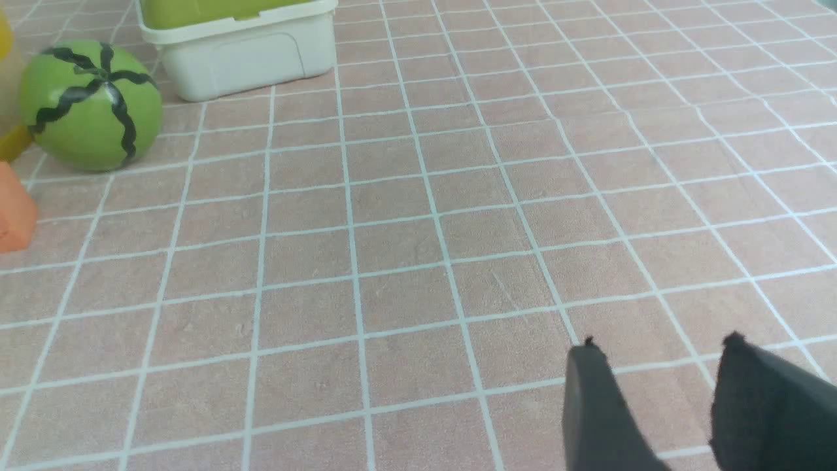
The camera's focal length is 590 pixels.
Not the length, the width: how wide is the toy watermelon at (x=90, y=104)? Report lengths in inches. Use a full sentence.
The toy watermelon at (x=90, y=104) is roughly 2.9 in across.

